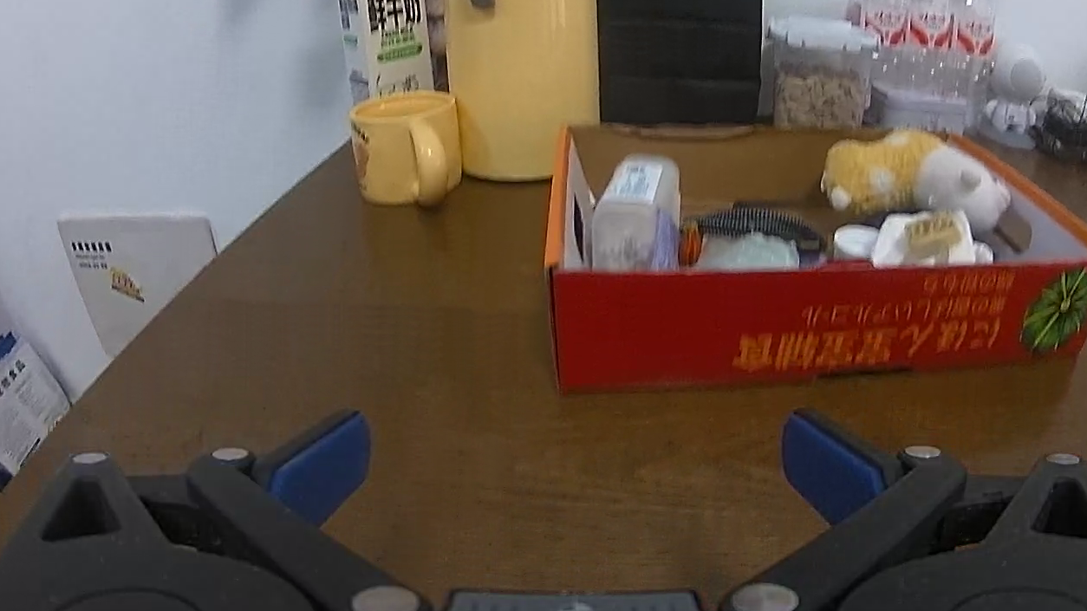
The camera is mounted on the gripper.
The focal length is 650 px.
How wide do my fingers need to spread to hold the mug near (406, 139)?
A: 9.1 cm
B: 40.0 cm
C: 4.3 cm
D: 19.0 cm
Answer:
A
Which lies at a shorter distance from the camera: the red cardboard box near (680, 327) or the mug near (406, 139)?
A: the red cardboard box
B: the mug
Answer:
A
